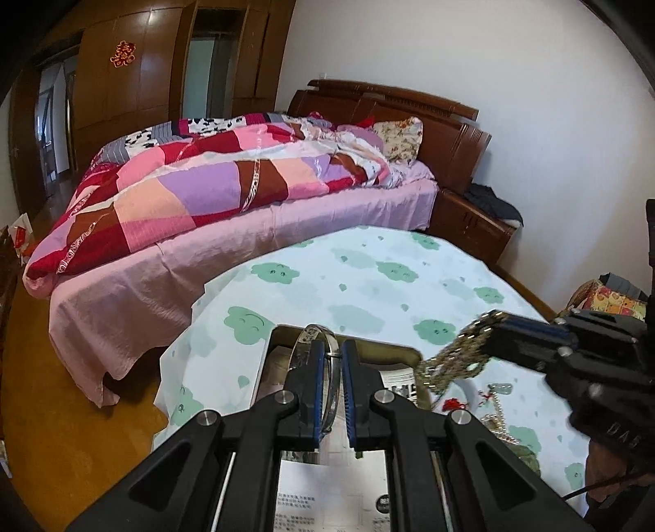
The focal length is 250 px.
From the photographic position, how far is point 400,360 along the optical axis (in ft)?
0.809

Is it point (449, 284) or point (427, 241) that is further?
point (427, 241)

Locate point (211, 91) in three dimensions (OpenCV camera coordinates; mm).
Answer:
(-1696, -2721, 2508)

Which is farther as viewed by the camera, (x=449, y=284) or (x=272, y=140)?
(x=272, y=140)

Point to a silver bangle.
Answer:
[334,375]

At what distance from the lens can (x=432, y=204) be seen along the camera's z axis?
144.2 cm

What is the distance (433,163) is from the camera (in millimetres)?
1455

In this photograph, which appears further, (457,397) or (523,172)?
(523,172)

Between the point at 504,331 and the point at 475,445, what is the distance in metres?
0.079

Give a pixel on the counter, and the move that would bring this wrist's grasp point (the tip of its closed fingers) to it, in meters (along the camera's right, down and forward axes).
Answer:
(369, 278), offset (0.058, -0.040, 0.242)

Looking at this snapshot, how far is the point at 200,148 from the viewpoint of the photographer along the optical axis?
79.5 cm

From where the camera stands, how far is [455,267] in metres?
0.436

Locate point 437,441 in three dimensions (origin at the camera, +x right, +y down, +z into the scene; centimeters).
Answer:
(3.4, 5.0, 6.2)

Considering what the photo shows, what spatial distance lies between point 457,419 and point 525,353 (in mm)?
70

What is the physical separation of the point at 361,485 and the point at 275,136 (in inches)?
50.79

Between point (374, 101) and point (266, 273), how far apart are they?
202.8cm

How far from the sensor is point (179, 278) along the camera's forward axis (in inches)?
23.99

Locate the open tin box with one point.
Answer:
[403,356]

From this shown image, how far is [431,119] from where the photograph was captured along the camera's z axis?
137.8 centimetres

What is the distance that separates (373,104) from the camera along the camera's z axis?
1663 mm
